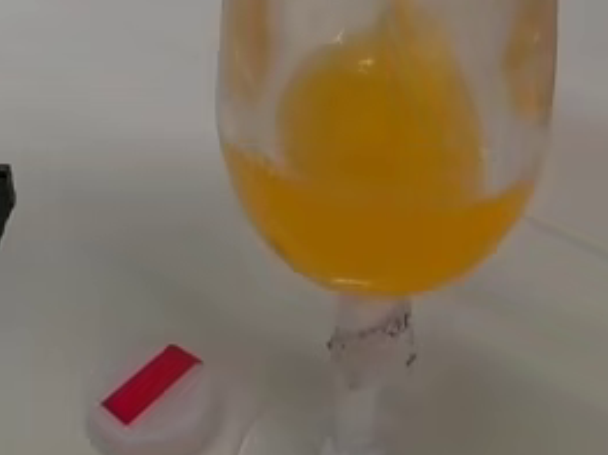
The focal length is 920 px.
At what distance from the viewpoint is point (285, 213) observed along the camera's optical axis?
18.2 centimetres

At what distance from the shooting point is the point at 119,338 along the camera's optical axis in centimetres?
29.6

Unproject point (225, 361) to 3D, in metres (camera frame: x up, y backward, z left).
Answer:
(-0.041, -0.291, 0.025)

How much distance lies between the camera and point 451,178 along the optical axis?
0.569 feet

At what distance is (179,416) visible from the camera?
0.857ft

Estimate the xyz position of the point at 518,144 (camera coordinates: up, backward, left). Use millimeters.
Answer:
(17, -189, -43)

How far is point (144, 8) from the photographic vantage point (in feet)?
1.558

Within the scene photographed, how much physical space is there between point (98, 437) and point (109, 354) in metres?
0.036

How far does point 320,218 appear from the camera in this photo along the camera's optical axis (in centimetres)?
17.8

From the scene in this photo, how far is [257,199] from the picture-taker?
18.6 centimetres

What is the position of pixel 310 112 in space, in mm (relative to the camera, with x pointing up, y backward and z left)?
(22, -170, -1)

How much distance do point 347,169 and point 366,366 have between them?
0.068 m

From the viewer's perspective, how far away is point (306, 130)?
0.562 feet

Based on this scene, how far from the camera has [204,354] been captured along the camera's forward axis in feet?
0.962

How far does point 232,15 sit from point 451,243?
61 mm
